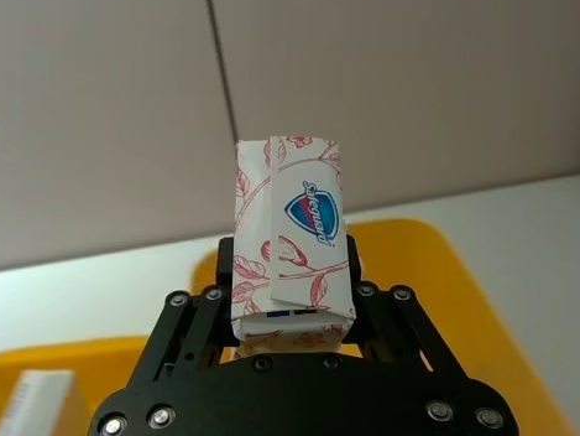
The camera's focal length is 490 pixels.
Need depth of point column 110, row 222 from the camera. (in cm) 56.7 cm
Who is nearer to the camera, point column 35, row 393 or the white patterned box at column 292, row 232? the white patterned box at column 292, row 232
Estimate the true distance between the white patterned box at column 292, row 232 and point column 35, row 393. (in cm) 25.8 cm
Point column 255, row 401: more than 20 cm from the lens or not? no
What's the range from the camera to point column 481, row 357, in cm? 35.2 cm
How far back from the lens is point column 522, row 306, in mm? 464 mm
